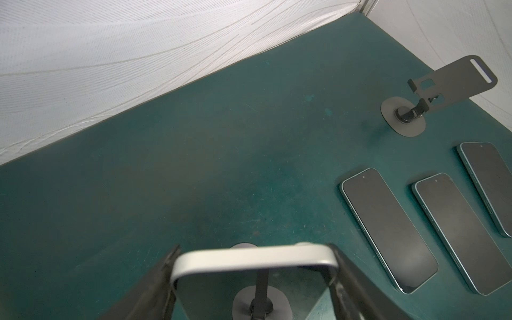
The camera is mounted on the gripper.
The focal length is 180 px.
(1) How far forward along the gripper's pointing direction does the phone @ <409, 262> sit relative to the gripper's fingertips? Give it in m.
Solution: 0.087 m
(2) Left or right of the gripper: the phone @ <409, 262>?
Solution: Right
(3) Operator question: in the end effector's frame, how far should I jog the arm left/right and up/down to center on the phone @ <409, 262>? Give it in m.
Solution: 0.206 m right / 0.138 m down
